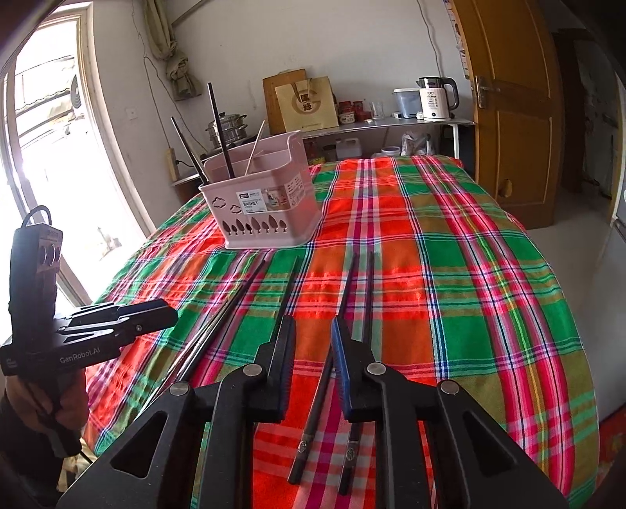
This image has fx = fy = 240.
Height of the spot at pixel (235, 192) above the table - 8.7 centimetres.
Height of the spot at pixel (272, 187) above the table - 8.5 centimetres.
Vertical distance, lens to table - 17.0 centimetres.
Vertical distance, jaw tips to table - 6.5 centimetres.
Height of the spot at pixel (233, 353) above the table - 0.0 centimetres.
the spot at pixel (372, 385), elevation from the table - 8.9 centimetres.
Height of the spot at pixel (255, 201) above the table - 6.9 centimetres.
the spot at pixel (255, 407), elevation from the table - 10.3 centimetres.
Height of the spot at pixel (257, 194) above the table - 7.9 centimetres.
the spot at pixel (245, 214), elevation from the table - 5.3 centimetres.
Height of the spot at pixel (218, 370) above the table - 0.0 centimetres.
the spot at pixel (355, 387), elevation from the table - 9.0 centimetres.
